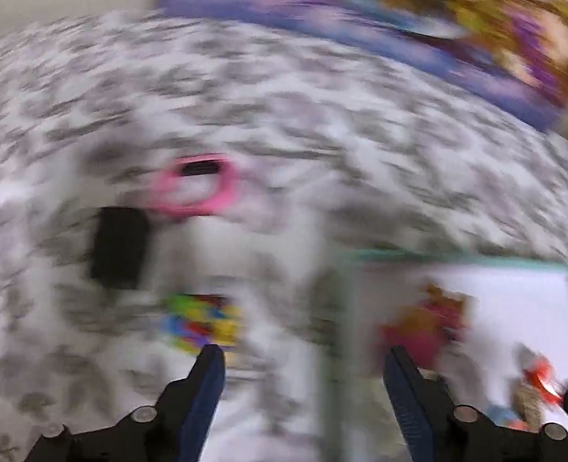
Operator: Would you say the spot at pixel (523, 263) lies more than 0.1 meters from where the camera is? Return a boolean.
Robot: true
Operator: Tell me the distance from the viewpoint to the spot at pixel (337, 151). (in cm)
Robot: approximately 27.8 centimeters
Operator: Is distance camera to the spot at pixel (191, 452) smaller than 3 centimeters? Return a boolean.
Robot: false
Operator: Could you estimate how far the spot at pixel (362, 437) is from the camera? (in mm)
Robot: approximately 178 millimeters
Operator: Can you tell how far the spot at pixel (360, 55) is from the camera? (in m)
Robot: approximately 0.358 meters
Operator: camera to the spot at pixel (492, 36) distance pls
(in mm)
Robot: approximately 292 millimeters
